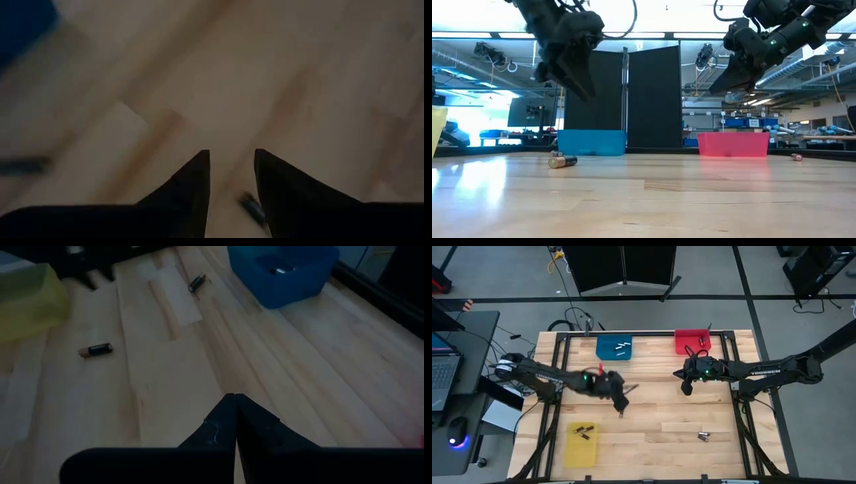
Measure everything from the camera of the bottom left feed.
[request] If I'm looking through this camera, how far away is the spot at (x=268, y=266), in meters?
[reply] 0.425 m
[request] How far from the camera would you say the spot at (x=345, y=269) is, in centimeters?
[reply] 37.1 cm
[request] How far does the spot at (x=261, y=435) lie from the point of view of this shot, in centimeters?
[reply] 6.4 cm
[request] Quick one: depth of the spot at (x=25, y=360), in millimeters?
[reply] 355 mm
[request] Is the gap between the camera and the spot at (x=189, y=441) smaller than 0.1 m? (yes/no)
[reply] yes
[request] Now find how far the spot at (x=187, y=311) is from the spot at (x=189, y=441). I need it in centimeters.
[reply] 34.2 cm
